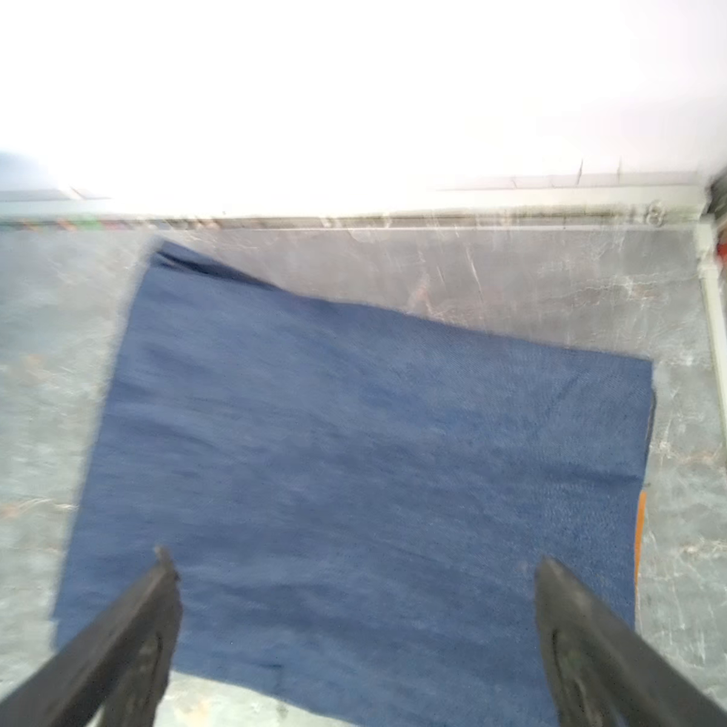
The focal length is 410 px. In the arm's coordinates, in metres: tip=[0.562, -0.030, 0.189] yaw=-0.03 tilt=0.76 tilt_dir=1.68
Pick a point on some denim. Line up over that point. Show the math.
Denim: at (358, 460)
Going straight down, the gripper lands at: (379, 519)
Error right in the image ≈ -0.013 m
Error up in the image ≈ 0.032 m
Image right, in the arm's axes = (cos(yaw), sin(yaw)) = (cos(-0.03), sin(-0.03)) = (1.000, -0.030)
Image up, in the arm's axes = (-sin(yaw), cos(yaw)) = (0.030, 1.000)
Move = error right × image right + error up × image up = -0.013 × (1.000, -0.030) + 0.032 × (0.030, 1.000) = (-0.012, 0.032) m
Goal = tip + move = (0.562, -0.030) + (-0.012, 0.032) = (0.550, 0.002) m
Length of the move = √((-0.012)² + 0.032²) = 0.034 m
Lined up already (within 0.02 m)? 0.034 ≥ 0.02, so no
